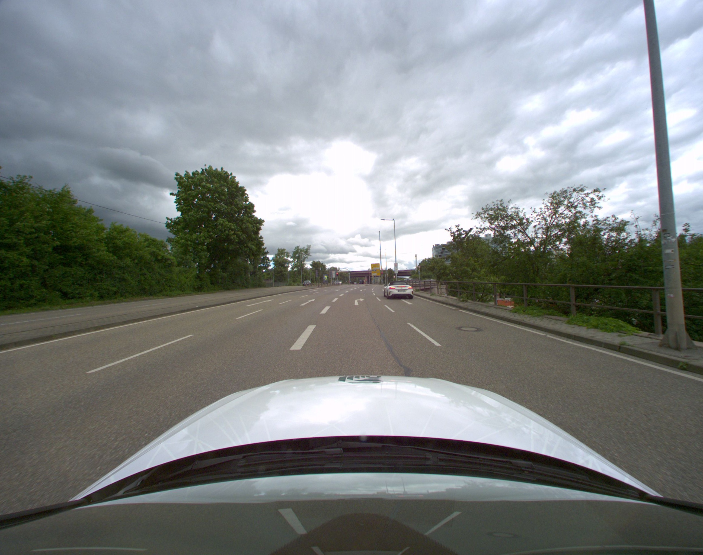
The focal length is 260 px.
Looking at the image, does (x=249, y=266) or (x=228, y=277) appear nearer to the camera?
(x=228, y=277)

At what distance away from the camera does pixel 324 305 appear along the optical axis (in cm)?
1508

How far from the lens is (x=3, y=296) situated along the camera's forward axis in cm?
1366

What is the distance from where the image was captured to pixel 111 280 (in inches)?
769

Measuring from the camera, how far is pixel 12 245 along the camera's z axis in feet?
45.9

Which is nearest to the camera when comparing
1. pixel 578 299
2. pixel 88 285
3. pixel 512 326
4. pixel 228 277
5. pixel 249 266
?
pixel 512 326

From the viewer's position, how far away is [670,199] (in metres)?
4.79

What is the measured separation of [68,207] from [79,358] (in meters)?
20.3

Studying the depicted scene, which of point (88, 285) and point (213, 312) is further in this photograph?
point (88, 285)

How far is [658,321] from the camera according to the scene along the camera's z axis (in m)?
7.23

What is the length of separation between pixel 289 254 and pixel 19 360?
68.7 m

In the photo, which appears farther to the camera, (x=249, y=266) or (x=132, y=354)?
(x=249, y=266)

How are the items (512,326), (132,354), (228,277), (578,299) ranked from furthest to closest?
(228,277), (578,299), (512,326), (132,354)

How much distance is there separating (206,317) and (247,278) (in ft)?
119

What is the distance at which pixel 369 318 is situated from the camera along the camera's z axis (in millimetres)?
9890

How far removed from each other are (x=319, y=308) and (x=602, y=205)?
40.9 ft

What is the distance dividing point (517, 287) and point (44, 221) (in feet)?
84.8

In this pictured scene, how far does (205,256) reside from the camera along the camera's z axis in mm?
30681

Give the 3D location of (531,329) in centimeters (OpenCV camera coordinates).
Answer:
(495, 149, 745)

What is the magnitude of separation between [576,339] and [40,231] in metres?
25.4

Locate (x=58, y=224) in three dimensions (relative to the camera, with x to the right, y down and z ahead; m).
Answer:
(-18.77, -3.17, 16.57)

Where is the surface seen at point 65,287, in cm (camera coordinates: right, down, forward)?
(-1852, 75, 1676)

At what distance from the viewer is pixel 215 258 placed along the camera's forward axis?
3641cm
